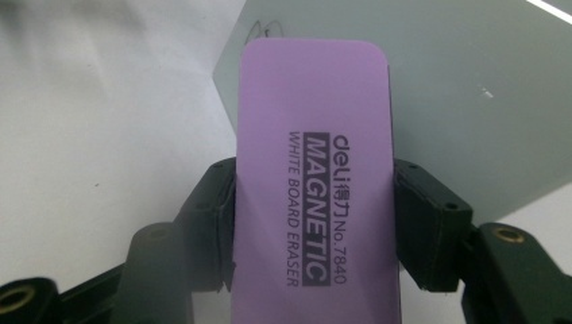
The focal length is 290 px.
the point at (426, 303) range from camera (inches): 7.4
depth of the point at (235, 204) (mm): 83
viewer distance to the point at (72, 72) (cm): 24.3
